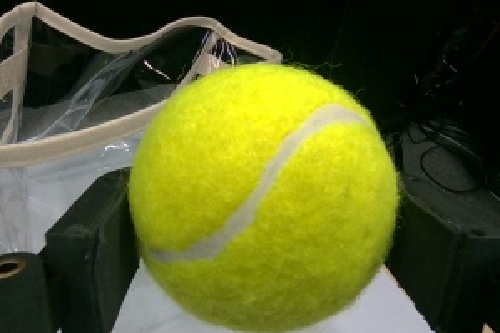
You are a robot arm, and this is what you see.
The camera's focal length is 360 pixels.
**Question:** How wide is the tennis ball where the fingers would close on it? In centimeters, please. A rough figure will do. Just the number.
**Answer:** 6

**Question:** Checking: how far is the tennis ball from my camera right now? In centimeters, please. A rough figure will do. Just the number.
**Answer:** 7

